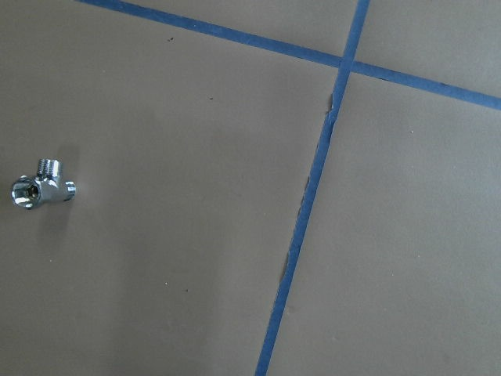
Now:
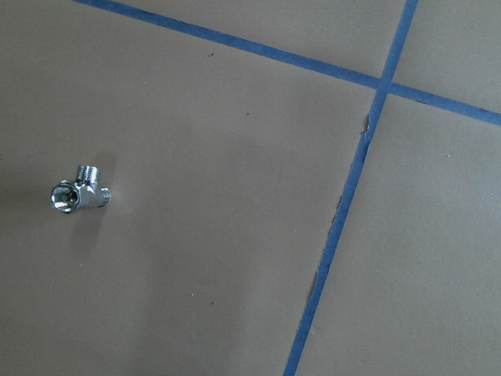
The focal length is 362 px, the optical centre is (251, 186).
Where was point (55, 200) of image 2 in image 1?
[15, 196]
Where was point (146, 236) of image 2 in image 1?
[115, 228]
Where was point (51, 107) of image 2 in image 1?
[7, 101]
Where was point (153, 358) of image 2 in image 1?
[130, 348]
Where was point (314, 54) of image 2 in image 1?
[275, 34]
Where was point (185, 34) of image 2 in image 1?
[142, 19]
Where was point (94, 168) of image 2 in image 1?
[55, 162]
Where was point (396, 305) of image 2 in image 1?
[367, 281]
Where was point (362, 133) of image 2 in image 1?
[326, 113]
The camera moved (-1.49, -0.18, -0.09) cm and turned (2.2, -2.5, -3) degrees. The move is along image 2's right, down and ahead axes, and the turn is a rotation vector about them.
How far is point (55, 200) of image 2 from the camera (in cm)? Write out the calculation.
In image 1: (15, 196)
Lens distortion: small
With the camera's turn undone = (15, 196) rotated by (-2.2, 2.5, 3) degrees = (36, 198)
Parallax in x = 36 - 55 = -19 px
Pixels from centre = 36 - 251 = -215 px
Depth = (focal length × move right - pixels from centre × move ahead) / parallax = (362 × (-1.49) - (-215) × (-0.09)) / (-19) = (-539.38 - 19.35) / (-19) = -558.73 / (-19) = 29.4 cm
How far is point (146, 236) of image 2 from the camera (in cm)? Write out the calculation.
In image 1: (115, 228)
Lens distortion: small
With the camera's turn undone = (115, 228) rotated by (-2.2, 2.5, 3) degrees = (130, 235)
Parallax in x = 130 - 146 = -16 px
Pixels from centre = 130 - 251 = -121 px
Depth = (focal length × move right - pixels from centre × move ahead) / parallax = (362 × (-1.49) - (-121) × (-0.09)) / (-16) = (-539.38 - 10.89) / (-16) = -550.27 / (-16) = 34.4 cm
